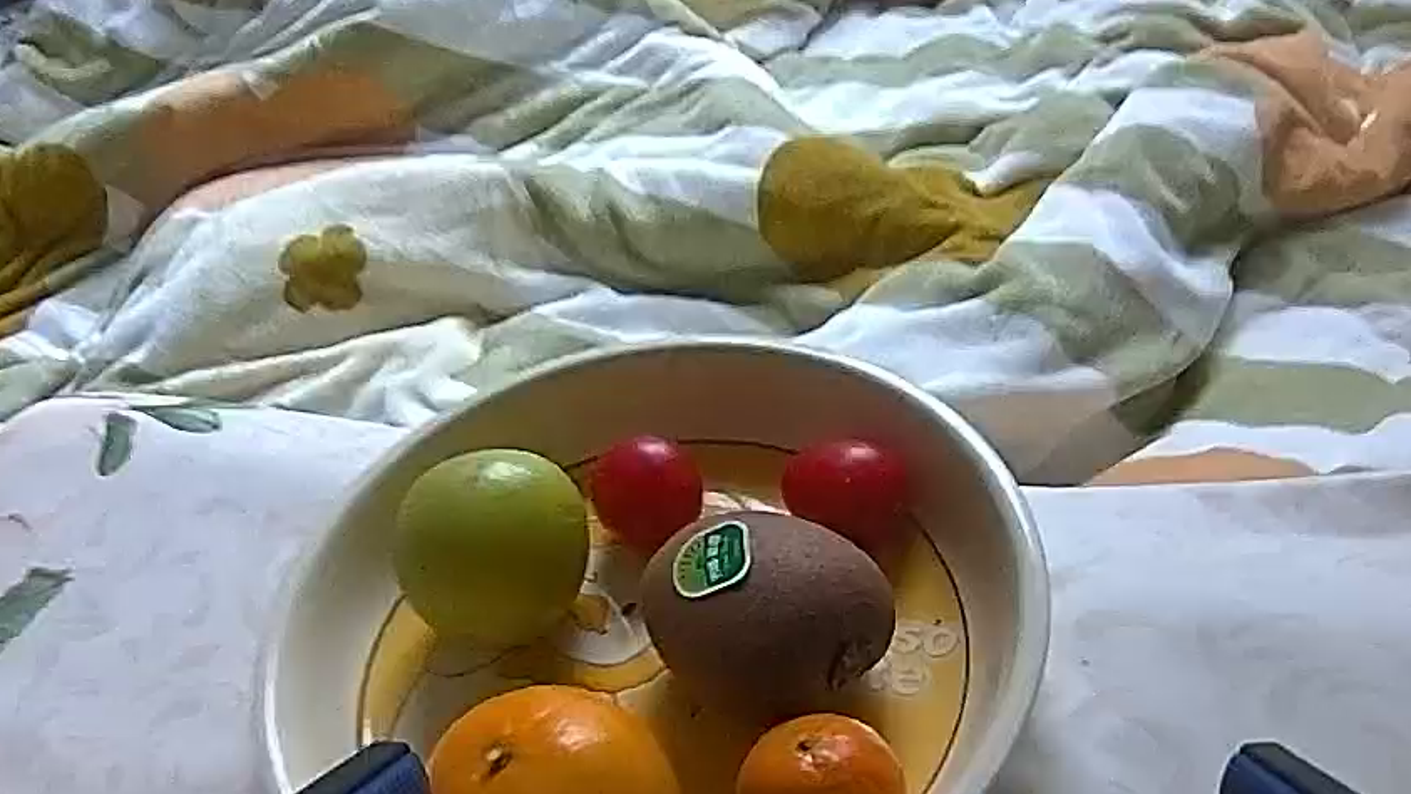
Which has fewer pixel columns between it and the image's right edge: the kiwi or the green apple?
the kiwi
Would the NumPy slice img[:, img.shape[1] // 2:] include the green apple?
no
